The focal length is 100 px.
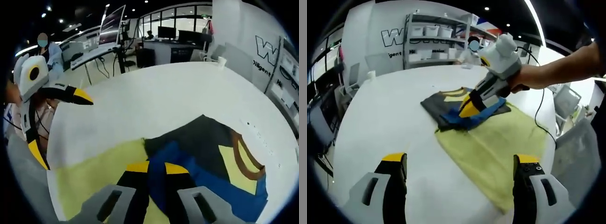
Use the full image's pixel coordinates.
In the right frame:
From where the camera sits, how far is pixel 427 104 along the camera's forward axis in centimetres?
32.8

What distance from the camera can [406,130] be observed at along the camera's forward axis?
227 mm

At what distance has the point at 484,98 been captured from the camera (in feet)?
0.643

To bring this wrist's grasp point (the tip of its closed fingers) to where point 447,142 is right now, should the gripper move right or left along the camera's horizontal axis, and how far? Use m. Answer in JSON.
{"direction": "left", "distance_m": 0.023}

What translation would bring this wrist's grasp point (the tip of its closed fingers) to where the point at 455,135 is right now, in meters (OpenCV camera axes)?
(-0.004, 0.006, 0.113)

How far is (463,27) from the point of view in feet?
7.450

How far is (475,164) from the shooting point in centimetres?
17.6

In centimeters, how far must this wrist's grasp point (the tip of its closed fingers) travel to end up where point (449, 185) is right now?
7.9

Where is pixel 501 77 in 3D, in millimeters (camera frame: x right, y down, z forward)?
(86, -69, 180)

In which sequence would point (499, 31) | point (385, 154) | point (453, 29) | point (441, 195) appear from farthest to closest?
point (499, 31) > point (453, 29) > point (385, 154) > point (441, 195)

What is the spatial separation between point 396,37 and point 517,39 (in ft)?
18.782

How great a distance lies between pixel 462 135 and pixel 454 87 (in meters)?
0.319

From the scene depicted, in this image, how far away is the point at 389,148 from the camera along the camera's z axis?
0.173 meters

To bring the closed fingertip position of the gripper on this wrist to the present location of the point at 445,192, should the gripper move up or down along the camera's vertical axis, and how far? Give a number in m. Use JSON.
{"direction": "down", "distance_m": 0.085}

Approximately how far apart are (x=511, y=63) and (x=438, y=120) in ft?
0.704

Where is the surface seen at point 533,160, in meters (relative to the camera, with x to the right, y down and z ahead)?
(0.082, 0.053, 0.076)

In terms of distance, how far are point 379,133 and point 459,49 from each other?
10.591 ft

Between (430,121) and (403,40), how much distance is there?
257.6 cm

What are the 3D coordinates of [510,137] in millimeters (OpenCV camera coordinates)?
(143, 73, 243)

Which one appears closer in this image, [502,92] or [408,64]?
[502,92]

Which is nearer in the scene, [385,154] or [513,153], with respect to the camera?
[385,154]

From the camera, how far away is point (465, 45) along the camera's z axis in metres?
2.146

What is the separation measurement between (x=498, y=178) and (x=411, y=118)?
27.0 centimetres

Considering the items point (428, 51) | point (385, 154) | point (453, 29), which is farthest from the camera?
point (453, 29)

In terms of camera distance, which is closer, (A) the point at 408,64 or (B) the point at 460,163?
(B) the point at 460,163

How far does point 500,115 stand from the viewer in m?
0.329

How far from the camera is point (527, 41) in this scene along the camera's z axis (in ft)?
10.933
